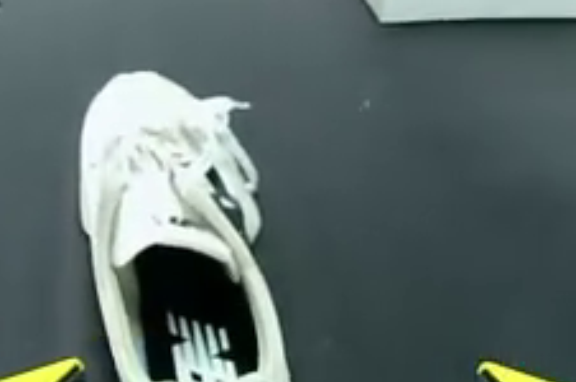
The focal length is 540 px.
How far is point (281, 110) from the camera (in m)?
0.434
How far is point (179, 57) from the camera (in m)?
0.473
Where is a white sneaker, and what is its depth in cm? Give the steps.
Pixel: (169, 207)
Edges: (98, 292), (256, 263)
Span in pixels = sqrt((256 - 98)^2 + (292 - 263)^2) = 161 px
Physical span ≈ 7.4 cm
Depth = focal length * physical span / span in pixels = 540 * 7.4 / 161 = 24.8 cm
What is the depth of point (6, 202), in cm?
36.0
